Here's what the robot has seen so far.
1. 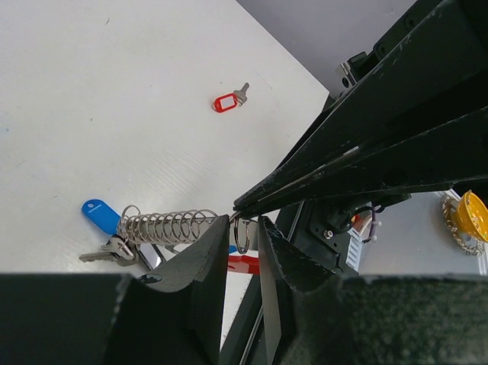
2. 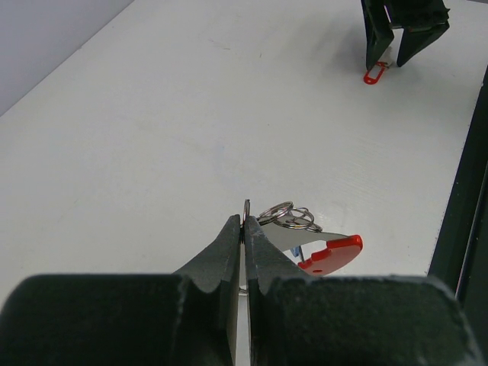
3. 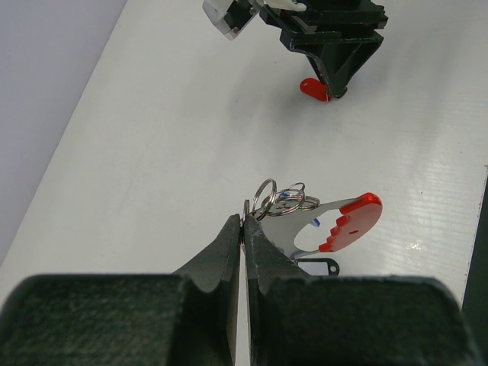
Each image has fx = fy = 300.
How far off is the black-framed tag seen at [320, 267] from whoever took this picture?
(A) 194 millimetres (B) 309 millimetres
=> (B) 309 millimetres
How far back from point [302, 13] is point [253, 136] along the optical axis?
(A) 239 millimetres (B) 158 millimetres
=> (B) 158 millimetres
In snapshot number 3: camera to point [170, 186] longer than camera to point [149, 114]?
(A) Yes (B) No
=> (B) No
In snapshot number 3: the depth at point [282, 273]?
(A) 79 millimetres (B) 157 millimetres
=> (A) 79 millimetres
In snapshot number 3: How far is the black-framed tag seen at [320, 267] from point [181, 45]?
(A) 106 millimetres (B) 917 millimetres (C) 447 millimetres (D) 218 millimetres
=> (C) 447 millimetres
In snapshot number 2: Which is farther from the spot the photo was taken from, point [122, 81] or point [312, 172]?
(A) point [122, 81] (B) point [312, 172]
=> (A) point [122, 81]
